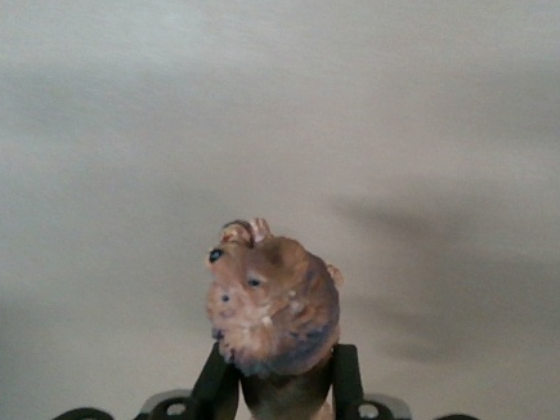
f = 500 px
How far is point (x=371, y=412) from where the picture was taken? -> I'd say 12 cm.
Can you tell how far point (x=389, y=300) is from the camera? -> The camera is 25 cm from point (x=389, y=300).
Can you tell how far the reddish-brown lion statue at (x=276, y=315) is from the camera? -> Close to 12 cm.
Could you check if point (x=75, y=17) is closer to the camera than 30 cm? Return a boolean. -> true
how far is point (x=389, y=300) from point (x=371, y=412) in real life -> Approximately 14 cm.
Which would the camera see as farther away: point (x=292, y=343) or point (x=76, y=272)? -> Point (x=76, y=272) is farther.
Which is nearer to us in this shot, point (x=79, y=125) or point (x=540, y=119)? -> Point (x=540, y=119), I think.
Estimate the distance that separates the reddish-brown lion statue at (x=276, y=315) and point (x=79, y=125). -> Roughly 19 cm.
